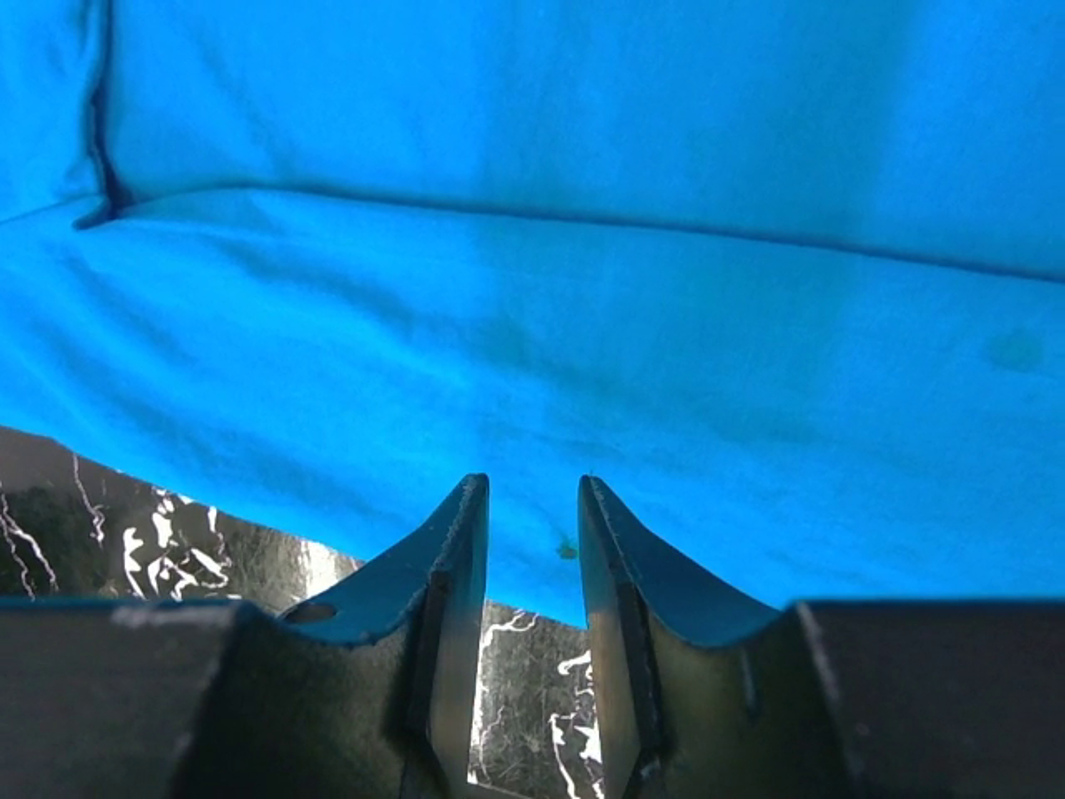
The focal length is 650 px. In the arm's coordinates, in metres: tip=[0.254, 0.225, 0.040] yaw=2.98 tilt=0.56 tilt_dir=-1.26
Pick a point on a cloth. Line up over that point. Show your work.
Cloth: at (719, 257)
Spot straight below the gripper: (560, 444)
Offset right in the picture ≈ 0.037 m
Offset up in the picture ≈ 0.051 m
Picture right, in the arm's axes = (cos(yaw), sin(yaw)) = (cos(2.98), sin(2.98)) = (-0.987, 0.161)
Picture up, in the arm's axes = (-sin(yaw), cos(yaw)) = (-0.161, -0.987)
Move = offset right × picture right + offset up × picture up = 0.037 × (-0.987, 0.161) + 0.051 × (-0.161, -0.987) = (-0.045, -0.044) m
New position = tip + move = (0.254, 0.225) + (-0.045, -0.044) = (0.209, 0.181) m
Distance to move = √((-0.045)² + (-0.044)²) = 0.063 m
Lined up already (within 0.02 m)? 0.063 ≥ 0.02, so no
